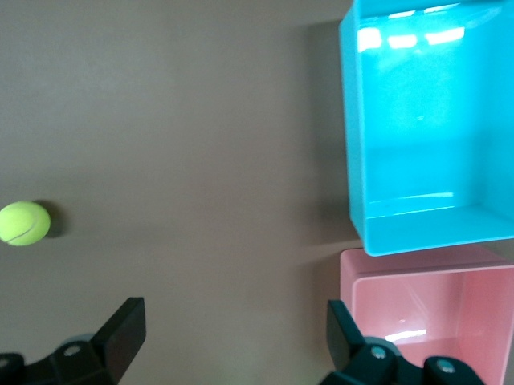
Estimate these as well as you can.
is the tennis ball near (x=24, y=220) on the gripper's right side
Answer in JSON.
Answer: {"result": false}
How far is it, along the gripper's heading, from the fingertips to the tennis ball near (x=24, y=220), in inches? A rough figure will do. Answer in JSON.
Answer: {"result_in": 11}
